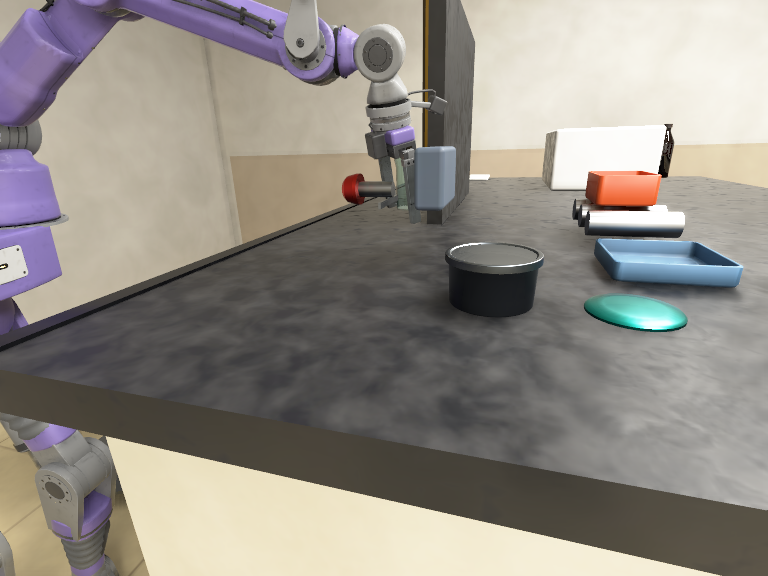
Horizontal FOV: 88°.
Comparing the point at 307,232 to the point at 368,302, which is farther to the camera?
the point at 307,232

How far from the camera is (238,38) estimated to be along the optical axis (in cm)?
55.9

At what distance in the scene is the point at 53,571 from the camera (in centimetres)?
102.0

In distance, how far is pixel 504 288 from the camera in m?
0.418

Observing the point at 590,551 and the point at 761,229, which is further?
the point at 761,229

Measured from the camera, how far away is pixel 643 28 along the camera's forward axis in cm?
268.0

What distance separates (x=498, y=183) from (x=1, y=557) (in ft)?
6.293

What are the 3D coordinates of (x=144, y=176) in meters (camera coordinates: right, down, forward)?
(-1.849, -0.861, 3.088)

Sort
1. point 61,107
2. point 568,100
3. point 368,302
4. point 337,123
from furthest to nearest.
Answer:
point 337,123 → point 568,100 → point 61,107 → point 368,302

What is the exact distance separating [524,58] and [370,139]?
2.925 meters

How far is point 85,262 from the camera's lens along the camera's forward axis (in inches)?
106.19

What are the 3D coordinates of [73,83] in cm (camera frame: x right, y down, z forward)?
(-197.4, -130.0, 254.4)

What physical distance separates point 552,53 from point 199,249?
10.858 feet

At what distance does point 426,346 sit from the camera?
0.375 meters

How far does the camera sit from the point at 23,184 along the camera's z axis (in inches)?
26.86

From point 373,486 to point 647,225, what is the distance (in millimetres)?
639

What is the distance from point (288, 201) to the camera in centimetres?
384.0

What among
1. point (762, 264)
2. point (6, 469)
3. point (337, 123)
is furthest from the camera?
point (337, 123)

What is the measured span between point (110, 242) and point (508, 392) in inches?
129.96

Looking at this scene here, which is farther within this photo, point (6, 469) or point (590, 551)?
point (6, 469)

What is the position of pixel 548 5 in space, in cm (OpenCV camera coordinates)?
(114.5, -196.7, 278.5)

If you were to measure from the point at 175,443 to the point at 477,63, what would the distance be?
3.374m

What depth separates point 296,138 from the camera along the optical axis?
11.883 ft
